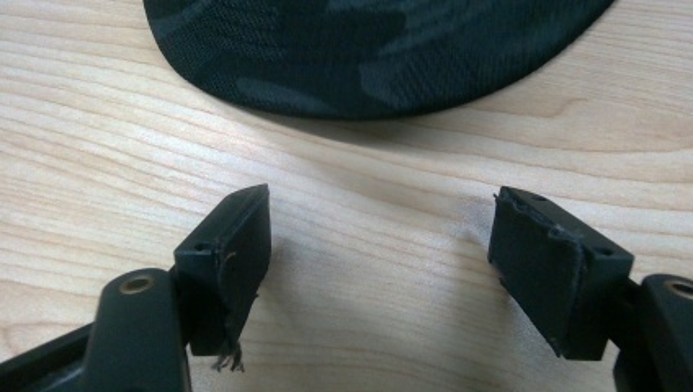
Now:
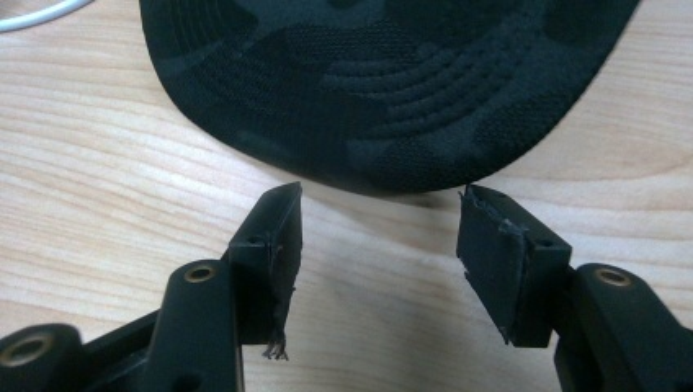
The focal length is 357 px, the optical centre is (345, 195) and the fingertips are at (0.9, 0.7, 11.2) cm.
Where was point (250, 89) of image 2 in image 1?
[250, 32]
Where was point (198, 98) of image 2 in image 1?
[194, 54]
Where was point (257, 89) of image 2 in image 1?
[257, 31]
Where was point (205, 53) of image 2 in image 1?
[202, 4]
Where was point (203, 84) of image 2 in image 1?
[200, 38]
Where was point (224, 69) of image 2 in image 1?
[223, 17]
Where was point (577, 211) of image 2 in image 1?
[612, 183]
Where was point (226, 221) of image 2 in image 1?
[230, 187]
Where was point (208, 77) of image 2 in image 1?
[206, 30]
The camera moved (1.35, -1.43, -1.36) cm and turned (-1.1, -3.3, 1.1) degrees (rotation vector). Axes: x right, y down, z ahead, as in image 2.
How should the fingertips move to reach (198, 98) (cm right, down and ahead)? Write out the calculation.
Same point in image 1: (194, 54)
Lens distortion: small
Corrected for the turn = (194, 54) rotated by (1.1, 3.3, -1.1) degrees = (214, 52)
Disparity in y = 52 − 98 = -46 px
Pixels from centre = 52 − 195 = -143 px
Depth = (focal length × move down − pixels from centre × move ahead) / disparity = (357 × (-1.43) − (-143) × (-1.36)) / (-46) = (-510.51 − 194.48) / (-46) = -704.99 / (-46) = 15.3 cm
Right of the camera = (x − centre x) × depth / focal length = (198 − 345) × 15.3 / 357 = -6.3 cm
Down from the camera = (y − centre y) × depth / focal length = (98 − 195) × 15.3 / 357 = -4.2 cm
From the fingertips = (right, down, depth) − fingertips = (-6.3, -4.2, 15.3) − (0.9, 0.7, 11.2) = (-7.2, -4.9, 4.1) cm
Is that point where the fingertips would close? no
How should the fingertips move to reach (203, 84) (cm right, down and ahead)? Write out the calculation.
Same point in image 1: (200, 38)
Lens distortion: small
Corrected for the turn = (200, 38) rotated by (1.1, 3.3, -1.1) degrees = (219, 36)
Disparity in y = 36 − 84 = -48 px
Pixels from centre = 36 − 195 = -159 px
Depth = (focal length × move down − pixels from centre × move ahead) / disparity = (357 × (-1.43) − (-159) × (-1.36)) / (-48) = (-510.51 − 216.24) / (-48) = -726.75 / (-48) = 15.1 cm
Right of the camera = (x − centre x) × depth / focal length = (203 − 345) × 15.1 / 357 = -6.0 cm
Down from the camera = (y − centre y) × depth / focal length = (84 − 195) × 15.1 / 357 = -4.7 cm
From the fingertips = (right, down, depth) − fingertips = (-6.0, -4.7, 15.1) − (0.9, 0.7, 11.2) = (-6.9, -5.4, 3.9) cm
Is that point where the fingertips would close? no
